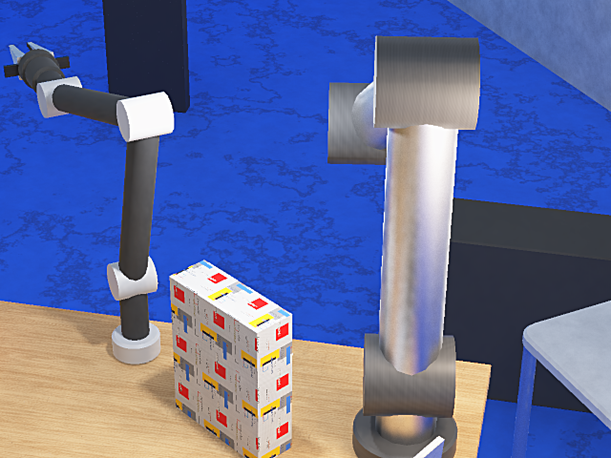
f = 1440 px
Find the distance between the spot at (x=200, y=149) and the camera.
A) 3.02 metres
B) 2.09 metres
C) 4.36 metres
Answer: C)
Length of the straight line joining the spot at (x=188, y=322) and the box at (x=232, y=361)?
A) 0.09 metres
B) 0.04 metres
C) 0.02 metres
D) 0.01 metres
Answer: A)
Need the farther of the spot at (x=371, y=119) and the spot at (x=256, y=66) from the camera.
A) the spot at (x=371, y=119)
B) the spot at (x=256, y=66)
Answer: B)
